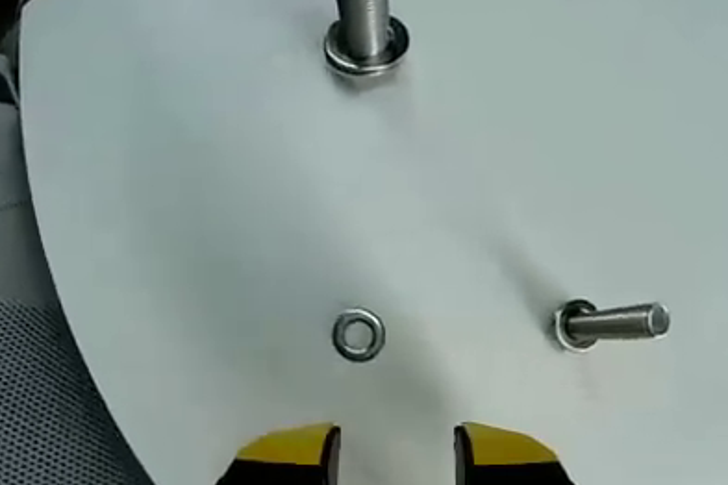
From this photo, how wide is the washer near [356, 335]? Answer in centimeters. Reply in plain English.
Measured across, the washer near [356, 335] comes to 2.0 centimeters.
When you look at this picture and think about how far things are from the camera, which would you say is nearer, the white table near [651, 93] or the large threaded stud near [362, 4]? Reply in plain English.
In the comparison between the white table near [651, 93] and the large threaded stud near [362, 4], the closer to the camera is the large threaded stud.
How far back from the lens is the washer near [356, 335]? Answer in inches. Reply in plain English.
The camera is separated from the washer near [356, 335] by 5.6 inches.
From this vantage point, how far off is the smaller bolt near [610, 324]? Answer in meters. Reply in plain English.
The camera sees the smaller bolt near [610, 324] at a depth of 0.101 meters.
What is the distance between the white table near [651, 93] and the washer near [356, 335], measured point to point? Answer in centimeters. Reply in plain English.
The white table near [651, 93] and the washer near [356, 335] sit about 19.6 centimeters from each other.
